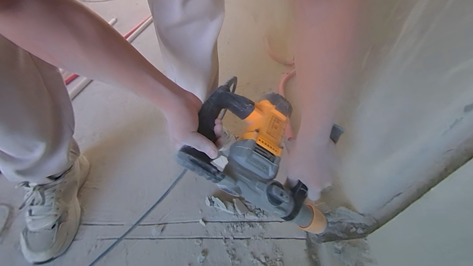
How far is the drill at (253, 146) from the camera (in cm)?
45.4
